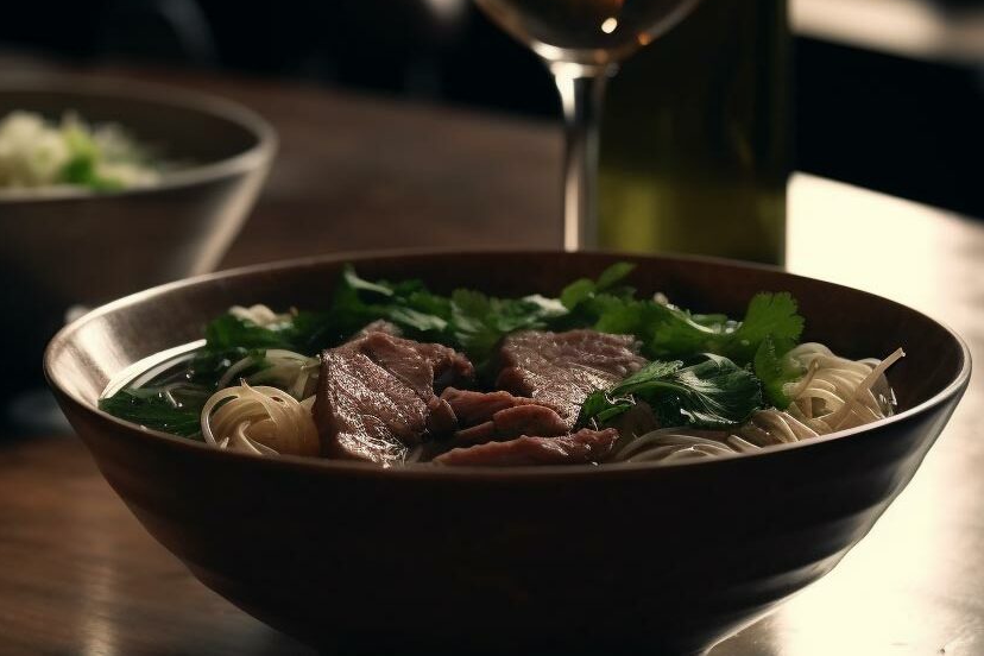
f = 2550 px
distance from the green herb garnish near x=683, y=395 to the spot at x=573, y=62 is roughly 9.4in
Measured from the camera, the sliced beef near x=536, y=449 is 22.4in away.
Going straight from the sliced beef near x=536, y=449 to the bowl rim near x=480, y=473 covers 1.7in.
Measured from the camera, the spot at x=573, y=62 sits behind the bowl rim near x=480, y=473 by 11.5in.
The spot at x=581, y=35 is more remote from the camera than the green herb garnish near x=683, y=395 by 8.0in.
Taking depth into account, the spot at x=581, y=35 and the spot at x=57, y=271 are 7.6in apart.
